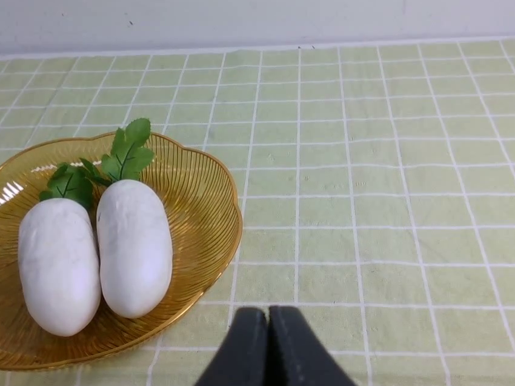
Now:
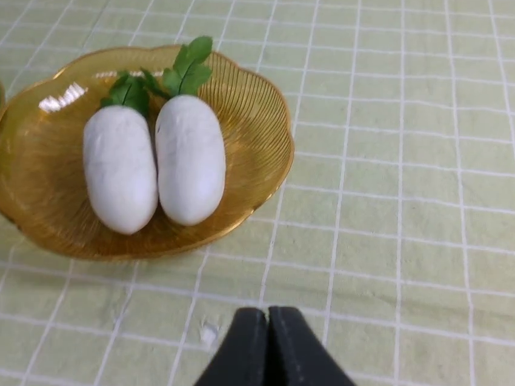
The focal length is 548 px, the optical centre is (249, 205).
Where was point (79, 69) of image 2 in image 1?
[17, 166]
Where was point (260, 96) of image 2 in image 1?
[206, 174]
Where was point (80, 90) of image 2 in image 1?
[18, 186]
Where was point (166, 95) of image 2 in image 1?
[107, 182]
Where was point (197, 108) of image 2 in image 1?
[138, 191]
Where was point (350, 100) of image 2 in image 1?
[298, 170]
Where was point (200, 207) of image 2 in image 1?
[146, 295]
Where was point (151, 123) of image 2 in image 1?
[93, 212]
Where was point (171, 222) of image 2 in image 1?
[117, 317]
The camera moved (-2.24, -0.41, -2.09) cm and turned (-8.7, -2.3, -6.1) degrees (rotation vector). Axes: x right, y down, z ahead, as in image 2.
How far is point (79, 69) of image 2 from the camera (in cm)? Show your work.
Match in image 1: (17, 166)
Lens distortion: small
Without the rotation = (17, 166) rotated by (8.7, 2.3, 6.1) degrees = (47, 58)
Shift in x = 47 - 79 = -32 px
Pixels from centre = 47 - 249 = -202 px
Depth = (focal length * move right - pixels from centre * move ahead) / shift = (548 * (-2.24) - (-202) * (-2.09)) / (-32) = (-1227.52 - 422.18) / (-32) = -1649.7 / (-32) = 51.6 cm
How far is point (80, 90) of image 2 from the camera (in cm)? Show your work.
Match in image 1: (18, 186)
Lens distortion: small
Without the rotation = (18, 186) rotated by (8.7, 2.3, 6.1) degrees = (47, 79)
Shift in x = 47 - 80 = -33 px
Pixels from centre = 47 - 249 = -202 px
Depth = (focal length * move right - pixels from centre * move ahead) / shift = (548 * (-2.24) - (-202) * (-2.09)) / (-33) = (-1227.52 - 422.18) / (-33) = -1649.7 / (-33) = 50.0 cm
